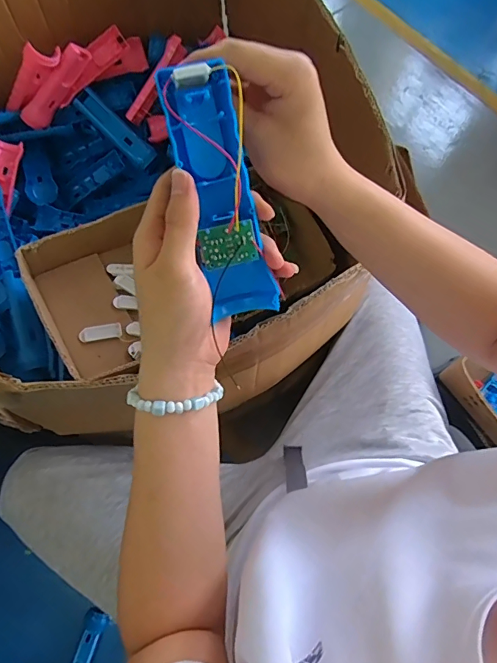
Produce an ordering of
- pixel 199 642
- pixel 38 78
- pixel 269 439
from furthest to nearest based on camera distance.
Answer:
1. pixel 269 439
2. pixel 38 78
3. pixel 199 642

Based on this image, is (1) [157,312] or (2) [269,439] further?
(2) [269,439]

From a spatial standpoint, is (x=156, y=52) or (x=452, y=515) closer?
(x=452, y=515)

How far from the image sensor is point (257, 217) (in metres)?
0.28

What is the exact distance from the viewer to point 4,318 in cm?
66.2

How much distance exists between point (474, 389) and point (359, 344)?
0.17 metres

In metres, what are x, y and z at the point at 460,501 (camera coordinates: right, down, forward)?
(0.140, 0.112, 0.293)

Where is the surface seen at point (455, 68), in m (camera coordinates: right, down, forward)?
(0.782, -0.995, 1.675)

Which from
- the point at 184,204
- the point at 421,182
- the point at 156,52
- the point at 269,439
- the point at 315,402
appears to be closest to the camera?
the point at 184,204

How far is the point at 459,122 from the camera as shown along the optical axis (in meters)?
1.52

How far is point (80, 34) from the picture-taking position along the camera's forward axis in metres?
0.75

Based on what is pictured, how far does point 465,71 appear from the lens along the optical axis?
1673 mm

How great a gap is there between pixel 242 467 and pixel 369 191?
0.42 metres

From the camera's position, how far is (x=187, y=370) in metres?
0.29

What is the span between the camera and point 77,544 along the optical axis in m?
0.56

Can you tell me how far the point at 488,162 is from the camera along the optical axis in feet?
4.93

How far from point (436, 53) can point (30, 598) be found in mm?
2178

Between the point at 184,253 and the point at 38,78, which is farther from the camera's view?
the point at 38,78

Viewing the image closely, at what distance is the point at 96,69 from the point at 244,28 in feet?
0.87

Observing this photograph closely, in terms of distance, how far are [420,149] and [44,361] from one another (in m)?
1.45

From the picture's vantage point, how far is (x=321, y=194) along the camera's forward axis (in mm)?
321

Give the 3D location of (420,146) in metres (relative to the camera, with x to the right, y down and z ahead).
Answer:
(0.600, -0.645, 1.545)

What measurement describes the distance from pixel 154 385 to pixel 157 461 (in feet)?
0.18
